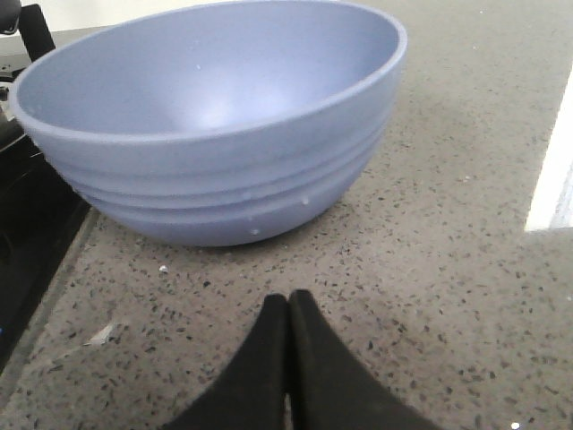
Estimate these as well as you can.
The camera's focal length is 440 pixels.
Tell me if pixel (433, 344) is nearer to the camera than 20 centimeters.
yes

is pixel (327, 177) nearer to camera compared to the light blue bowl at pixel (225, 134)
no

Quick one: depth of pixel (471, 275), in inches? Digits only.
6.6

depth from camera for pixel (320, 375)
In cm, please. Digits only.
7.5

